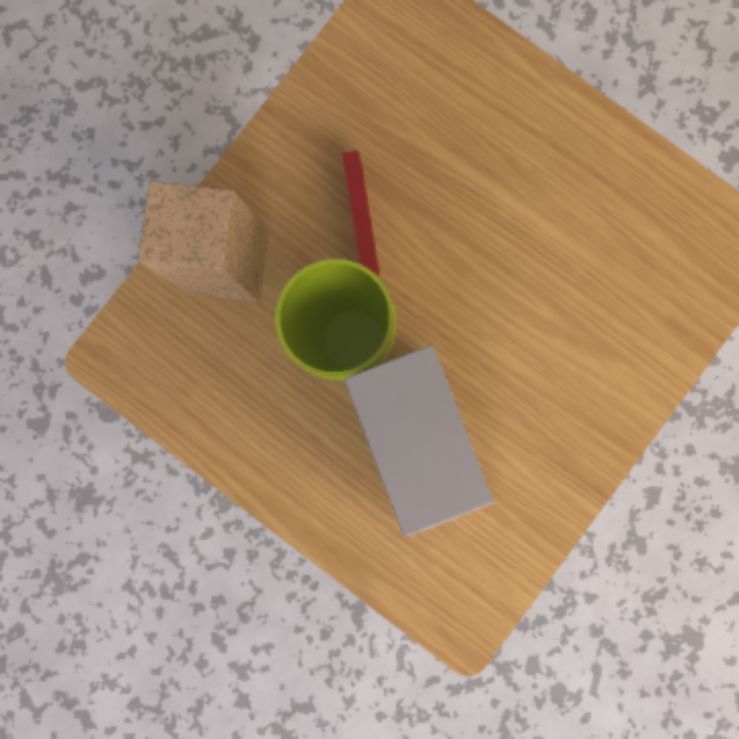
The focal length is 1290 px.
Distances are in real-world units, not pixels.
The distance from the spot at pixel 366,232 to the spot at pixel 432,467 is 26 centimeters.
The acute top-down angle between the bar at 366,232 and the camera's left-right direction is 81°.
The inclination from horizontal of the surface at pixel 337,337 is 1°.
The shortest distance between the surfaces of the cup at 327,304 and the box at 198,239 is 4 centimeters.
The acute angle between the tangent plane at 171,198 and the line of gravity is 90°.
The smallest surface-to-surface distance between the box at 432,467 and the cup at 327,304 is 1 centimeter.
